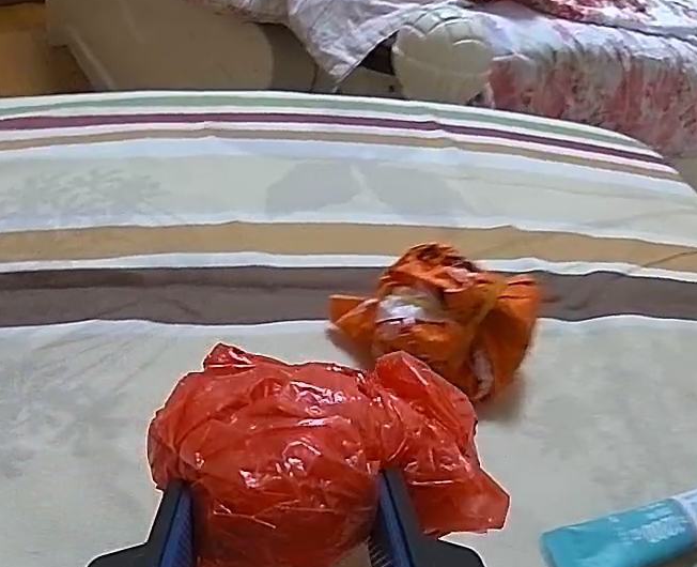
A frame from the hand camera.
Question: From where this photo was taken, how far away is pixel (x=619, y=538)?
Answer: about 170 millimetres

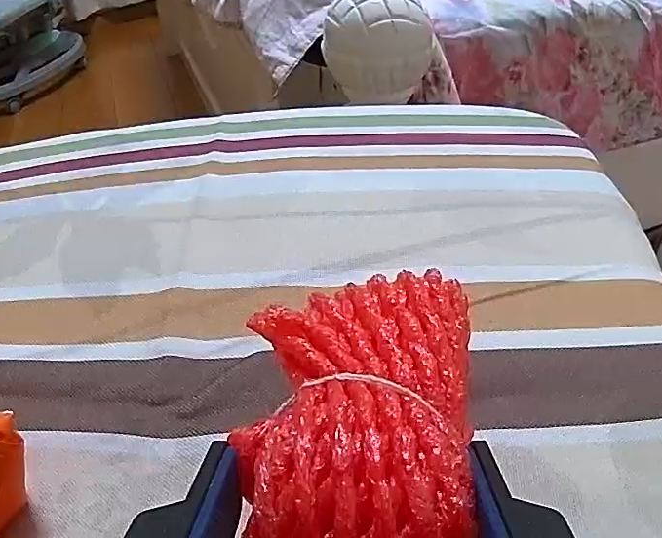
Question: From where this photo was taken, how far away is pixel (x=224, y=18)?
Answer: about 603 millimetres

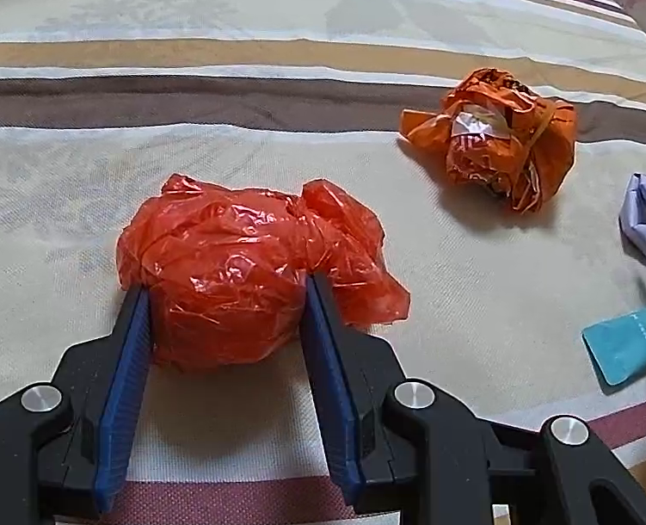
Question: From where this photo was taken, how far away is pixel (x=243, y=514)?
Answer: about 117 millimetres

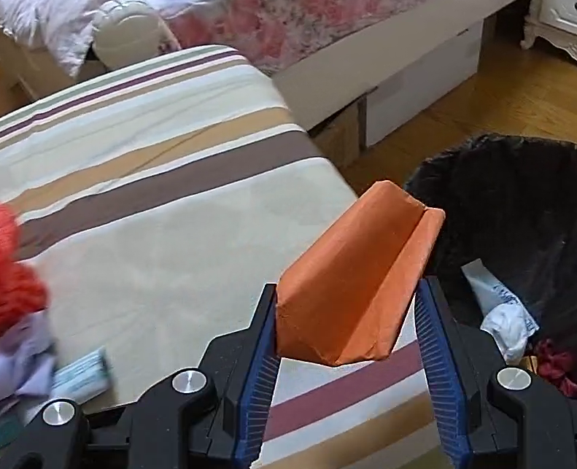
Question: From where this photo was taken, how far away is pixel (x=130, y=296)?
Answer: about 194 millimetres

